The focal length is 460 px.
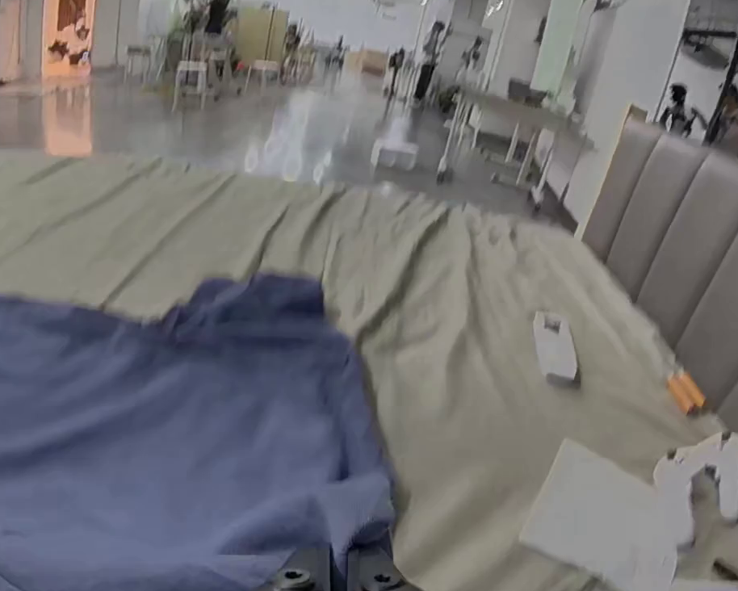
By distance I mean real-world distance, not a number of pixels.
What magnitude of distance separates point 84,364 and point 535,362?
53.7 centimetres

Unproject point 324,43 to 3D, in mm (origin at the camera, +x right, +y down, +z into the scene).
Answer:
(-625, -3945, 6490)

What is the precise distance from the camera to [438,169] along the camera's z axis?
3.51m

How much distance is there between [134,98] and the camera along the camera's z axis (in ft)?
15.02

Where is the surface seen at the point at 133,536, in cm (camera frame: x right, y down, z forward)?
(-16.9, 16.9, 26.7)

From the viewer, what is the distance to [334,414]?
41.6 cm

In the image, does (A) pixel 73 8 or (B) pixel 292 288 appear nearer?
(B) pixel 292 288

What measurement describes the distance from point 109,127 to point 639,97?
4.00 metres

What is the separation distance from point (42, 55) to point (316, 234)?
25.732ft

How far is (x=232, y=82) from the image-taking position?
5.78m

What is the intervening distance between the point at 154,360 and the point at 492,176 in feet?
12.56

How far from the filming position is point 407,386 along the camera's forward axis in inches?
19.02

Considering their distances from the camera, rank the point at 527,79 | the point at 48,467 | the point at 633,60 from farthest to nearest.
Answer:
the point at 527,79 → the point at 633,60 → the point at 48,467

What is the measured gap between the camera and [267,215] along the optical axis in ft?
2.66

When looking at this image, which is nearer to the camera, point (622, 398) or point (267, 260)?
point (622, 398)

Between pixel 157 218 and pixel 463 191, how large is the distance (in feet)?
8.96

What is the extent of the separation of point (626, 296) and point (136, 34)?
289.09 inches

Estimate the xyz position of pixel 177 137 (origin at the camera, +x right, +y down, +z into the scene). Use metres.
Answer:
(-1.474, -1.276, 3.286)

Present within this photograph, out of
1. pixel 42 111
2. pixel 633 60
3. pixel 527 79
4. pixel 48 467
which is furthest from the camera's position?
pixel 527 79

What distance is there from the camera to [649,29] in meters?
2.25

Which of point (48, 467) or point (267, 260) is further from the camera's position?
point (267, 260)

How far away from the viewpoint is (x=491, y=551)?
1.061 feet

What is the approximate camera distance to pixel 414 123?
17.702ft
